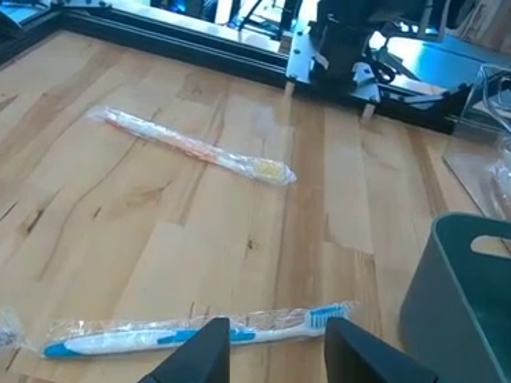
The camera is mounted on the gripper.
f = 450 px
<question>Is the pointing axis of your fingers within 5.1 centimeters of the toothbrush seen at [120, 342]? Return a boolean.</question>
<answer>False</answer>
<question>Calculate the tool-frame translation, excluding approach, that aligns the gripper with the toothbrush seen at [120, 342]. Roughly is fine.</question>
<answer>Left 8 centimeters; down 8 centimeters</answer>
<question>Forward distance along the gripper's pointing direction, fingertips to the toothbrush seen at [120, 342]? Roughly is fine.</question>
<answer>Around 12 centimeters</answer>
